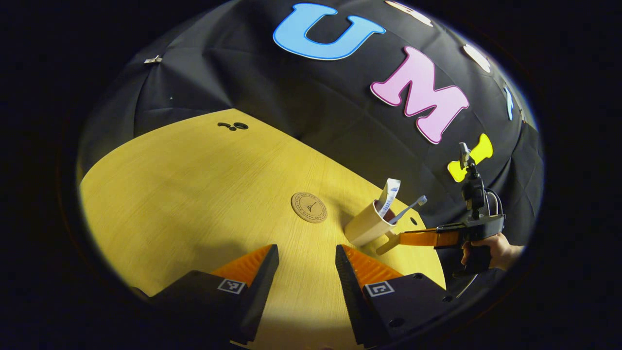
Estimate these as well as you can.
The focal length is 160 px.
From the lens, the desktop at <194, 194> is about 20.4cm away.
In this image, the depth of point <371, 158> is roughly 58.2cm.
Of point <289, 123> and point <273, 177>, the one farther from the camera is point <289, 123>.
